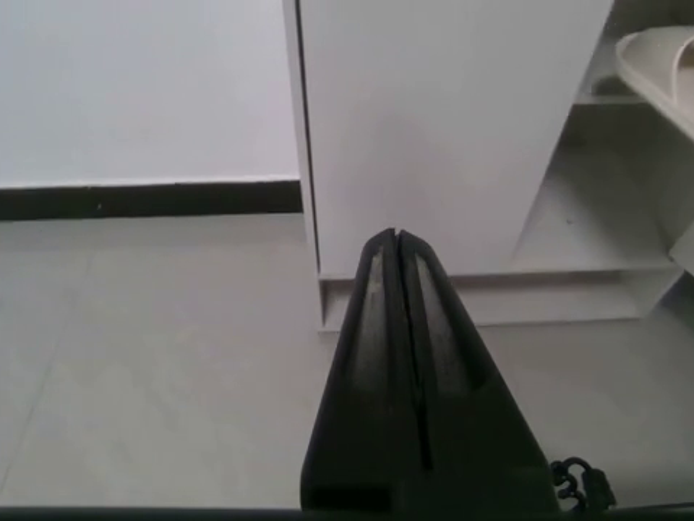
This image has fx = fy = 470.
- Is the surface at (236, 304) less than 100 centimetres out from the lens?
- Yep
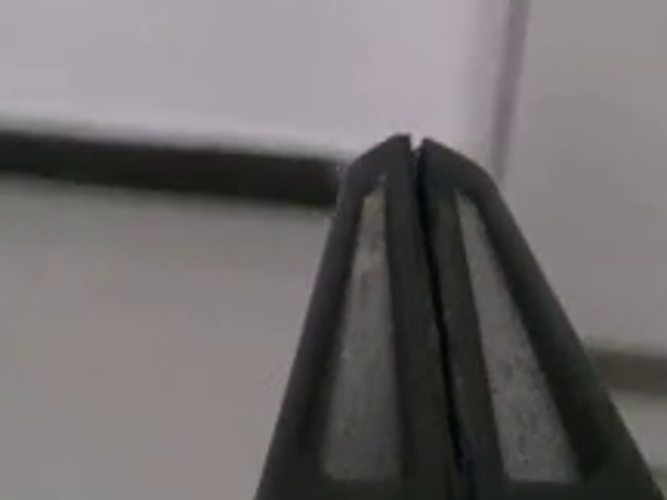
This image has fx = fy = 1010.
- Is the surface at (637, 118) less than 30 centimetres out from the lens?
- Nope
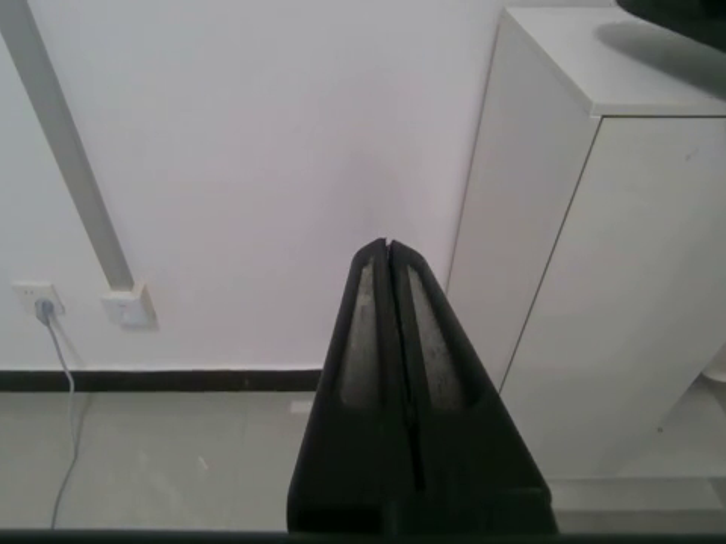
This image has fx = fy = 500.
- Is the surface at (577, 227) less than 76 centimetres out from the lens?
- Yep
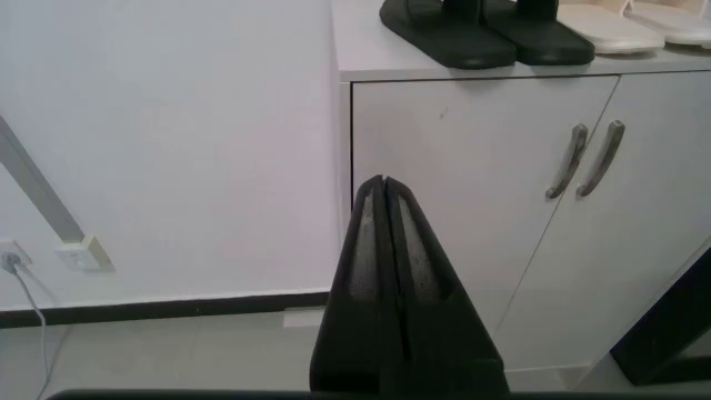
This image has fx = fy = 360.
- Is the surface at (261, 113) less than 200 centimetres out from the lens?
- Yep
